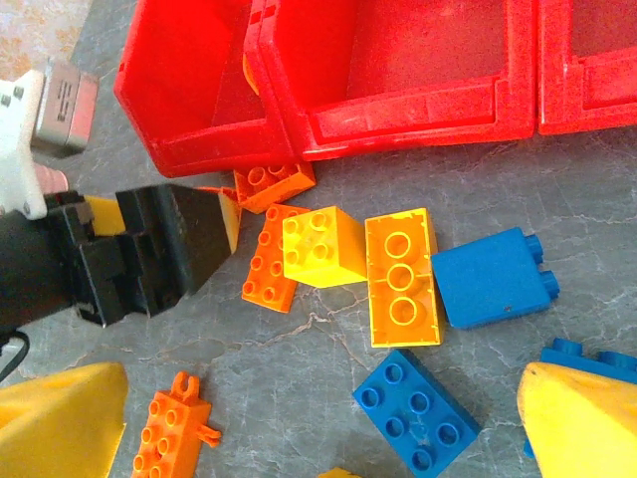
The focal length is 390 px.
From the fingertips, the distance to the orange brick at pixel column 274, row 255 comes to 15.1 centimetres.
